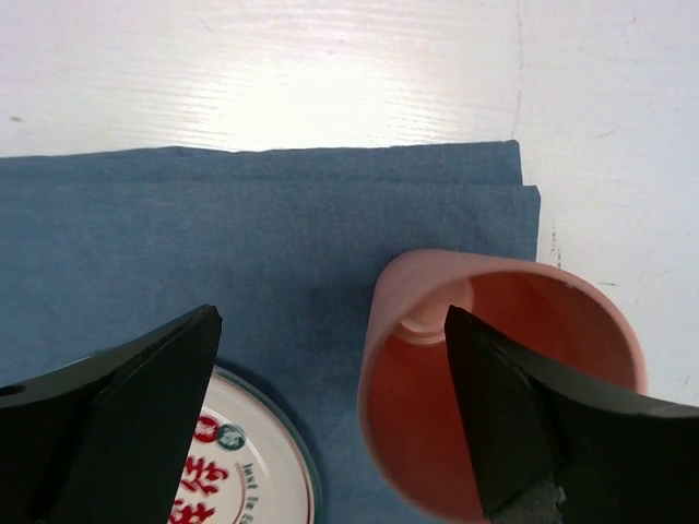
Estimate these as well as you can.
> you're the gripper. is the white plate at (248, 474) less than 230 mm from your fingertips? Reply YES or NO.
YES
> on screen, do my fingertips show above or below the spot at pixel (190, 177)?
below
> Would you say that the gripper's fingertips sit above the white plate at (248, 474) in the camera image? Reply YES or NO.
YES
